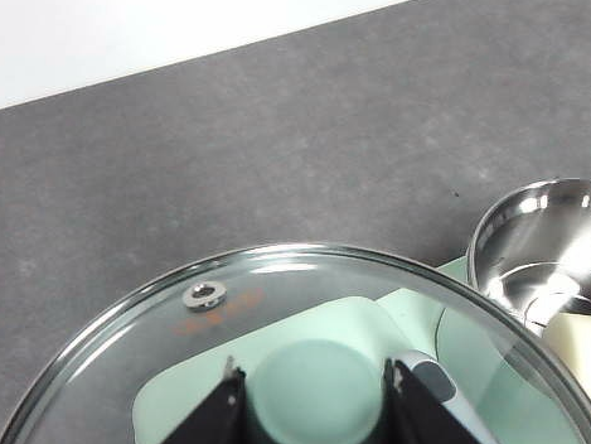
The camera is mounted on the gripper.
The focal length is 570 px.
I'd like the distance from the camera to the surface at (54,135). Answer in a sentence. The surface at (54,135) sits about 559mm away.
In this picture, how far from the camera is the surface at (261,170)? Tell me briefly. Somewhere near 533mm.
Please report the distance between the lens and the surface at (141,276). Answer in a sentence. I'd estimate 460mm.
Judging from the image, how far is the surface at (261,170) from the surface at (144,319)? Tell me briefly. roughly 371mm
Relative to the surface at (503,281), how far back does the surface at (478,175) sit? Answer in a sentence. My estimate is 167mm.
